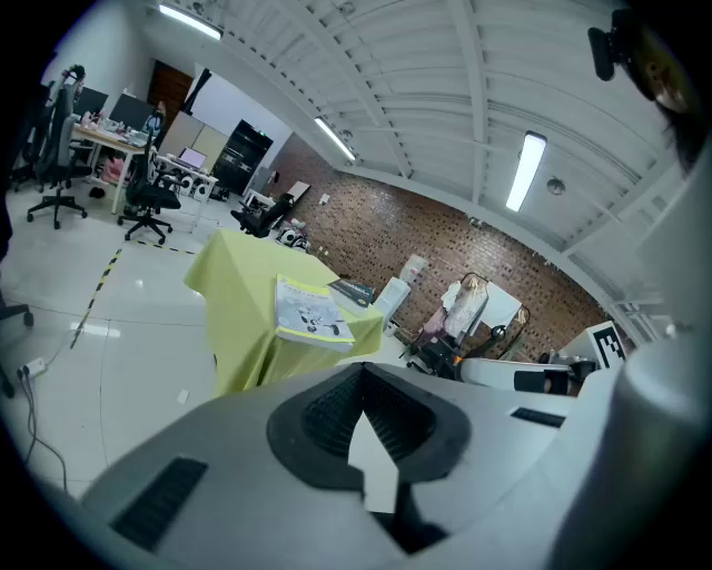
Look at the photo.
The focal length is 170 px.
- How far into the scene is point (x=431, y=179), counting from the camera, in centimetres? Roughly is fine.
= 297
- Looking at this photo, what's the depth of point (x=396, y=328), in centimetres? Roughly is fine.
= 268
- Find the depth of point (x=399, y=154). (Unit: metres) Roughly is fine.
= 2.72
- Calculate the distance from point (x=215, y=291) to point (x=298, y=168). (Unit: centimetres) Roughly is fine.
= 643
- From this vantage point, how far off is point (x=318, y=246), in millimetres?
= 4007
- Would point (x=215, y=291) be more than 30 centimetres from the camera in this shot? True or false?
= true
